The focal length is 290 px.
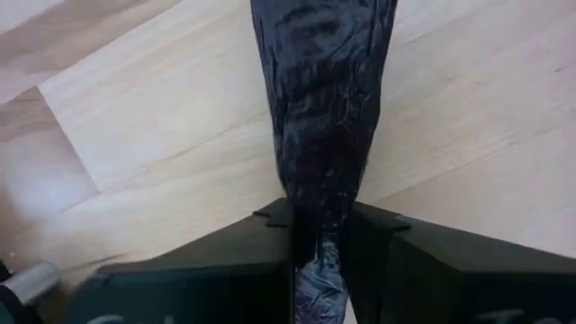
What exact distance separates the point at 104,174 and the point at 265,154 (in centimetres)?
6.5

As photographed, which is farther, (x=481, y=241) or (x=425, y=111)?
(x=425, y=111)

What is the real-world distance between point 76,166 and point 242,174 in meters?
0.07

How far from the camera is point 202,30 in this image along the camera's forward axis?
9.8 cm

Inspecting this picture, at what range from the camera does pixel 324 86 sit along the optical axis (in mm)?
73

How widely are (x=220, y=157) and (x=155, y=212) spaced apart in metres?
0.04

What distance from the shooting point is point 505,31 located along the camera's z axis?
3.63 inches

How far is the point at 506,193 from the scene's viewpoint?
105 mm

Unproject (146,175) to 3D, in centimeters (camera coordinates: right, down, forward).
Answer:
(-5.6, 0.4, 11.2)

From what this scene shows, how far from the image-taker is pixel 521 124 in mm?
99

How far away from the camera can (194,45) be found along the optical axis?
10.0cm

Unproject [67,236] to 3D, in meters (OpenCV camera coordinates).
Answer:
(-0.094, 0.030, 0.122)

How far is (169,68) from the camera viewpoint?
10.2cm

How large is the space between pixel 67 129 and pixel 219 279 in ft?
0.35

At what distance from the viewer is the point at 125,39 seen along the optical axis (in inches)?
3.95

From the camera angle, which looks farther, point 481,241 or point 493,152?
point 493,152

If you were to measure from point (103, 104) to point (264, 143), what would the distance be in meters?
0.06

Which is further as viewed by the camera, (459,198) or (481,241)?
(459,198)

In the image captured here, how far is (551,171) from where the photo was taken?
0.10 metres

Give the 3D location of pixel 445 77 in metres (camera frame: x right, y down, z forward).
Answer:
(0.052, -0.029, 0.097)

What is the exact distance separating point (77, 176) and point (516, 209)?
16.8 centimetres
